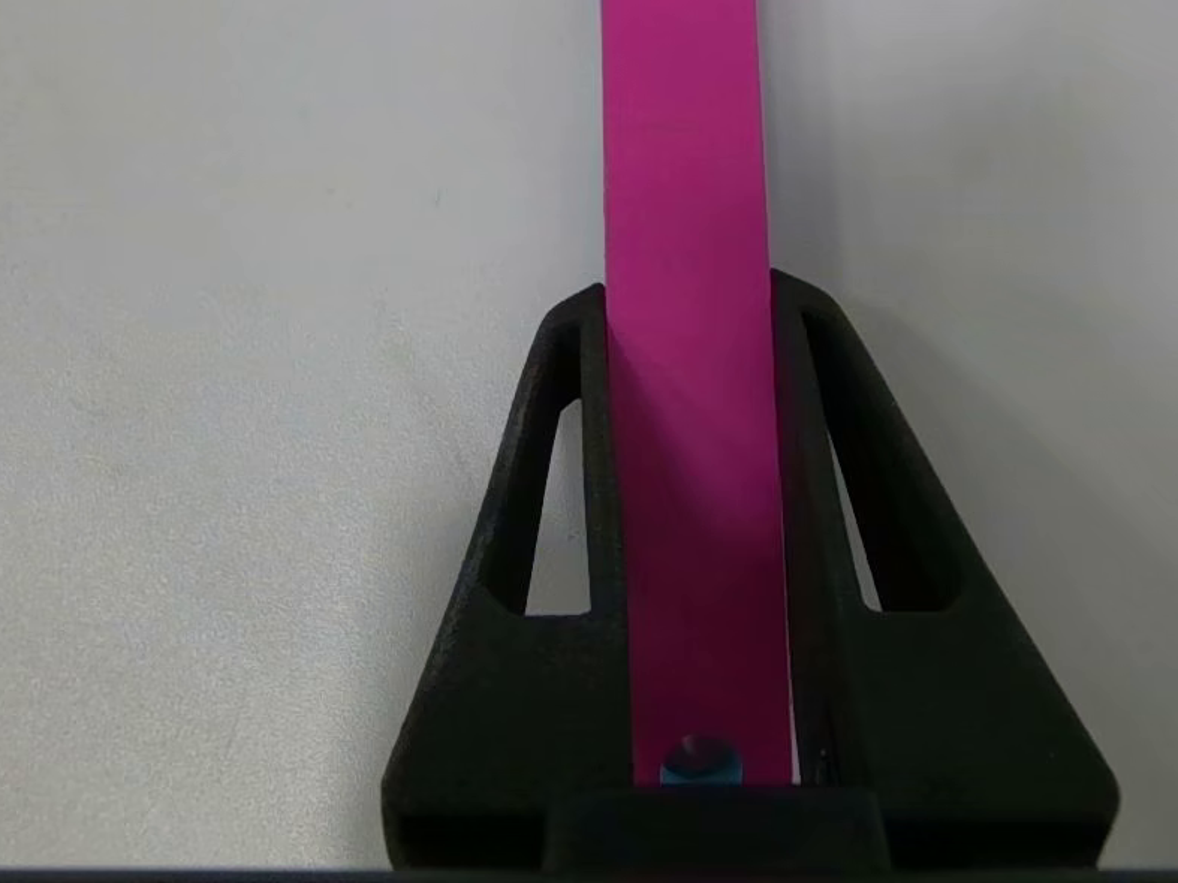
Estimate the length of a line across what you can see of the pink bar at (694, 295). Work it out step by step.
Physical span ≈ 2.0 cm
Edge pixels: (607, 300), (770, 292)
Span in the image = √((770 - 607)² + (300 - 292)²) = 163 px
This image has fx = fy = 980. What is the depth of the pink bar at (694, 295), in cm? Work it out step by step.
Distance = focal length · physical span / span in the image = 980 · 2.0 / 163 = 12.0 cm
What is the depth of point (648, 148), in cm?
12.1
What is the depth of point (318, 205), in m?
0.134
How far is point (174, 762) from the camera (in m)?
0.121
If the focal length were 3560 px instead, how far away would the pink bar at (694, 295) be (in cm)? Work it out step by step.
Distance = focal length · physical span / span in the image = 3560 · 2.0 / 163 = 43.7 cm
